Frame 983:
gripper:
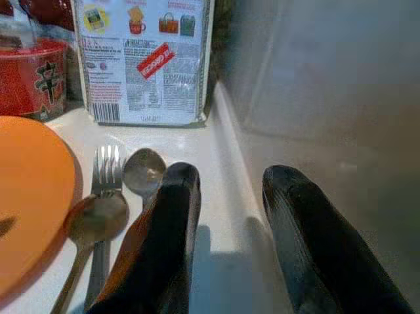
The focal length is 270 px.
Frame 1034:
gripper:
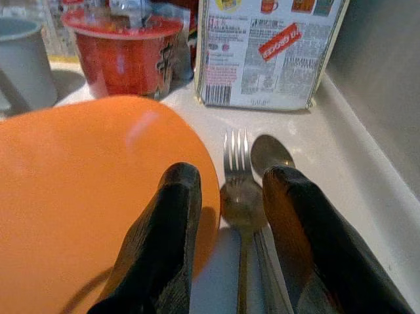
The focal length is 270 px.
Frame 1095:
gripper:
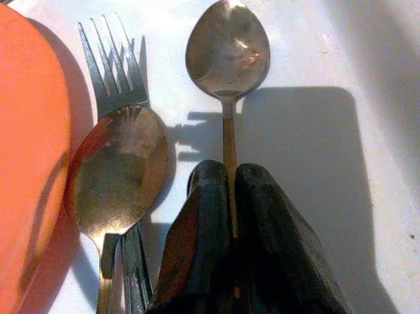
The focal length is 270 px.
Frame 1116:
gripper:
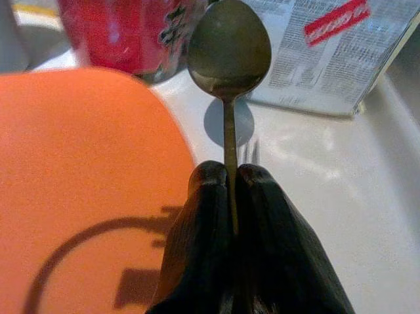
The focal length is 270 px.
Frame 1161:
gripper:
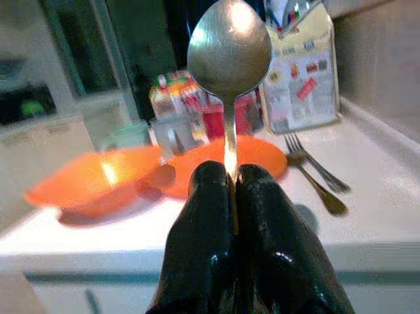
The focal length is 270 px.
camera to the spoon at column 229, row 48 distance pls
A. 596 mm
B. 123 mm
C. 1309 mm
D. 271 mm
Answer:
B
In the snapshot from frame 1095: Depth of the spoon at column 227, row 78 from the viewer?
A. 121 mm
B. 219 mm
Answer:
A
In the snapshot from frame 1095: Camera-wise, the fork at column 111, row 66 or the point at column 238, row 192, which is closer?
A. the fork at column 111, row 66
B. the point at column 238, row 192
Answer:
B
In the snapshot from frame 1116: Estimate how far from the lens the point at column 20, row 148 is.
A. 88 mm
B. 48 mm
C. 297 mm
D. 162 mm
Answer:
D
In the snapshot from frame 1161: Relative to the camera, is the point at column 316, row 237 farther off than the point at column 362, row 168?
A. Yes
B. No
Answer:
B
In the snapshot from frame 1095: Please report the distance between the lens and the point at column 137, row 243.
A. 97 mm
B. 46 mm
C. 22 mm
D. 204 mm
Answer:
A
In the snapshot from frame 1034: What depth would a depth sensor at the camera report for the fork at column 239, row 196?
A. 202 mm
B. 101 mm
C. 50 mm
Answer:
A
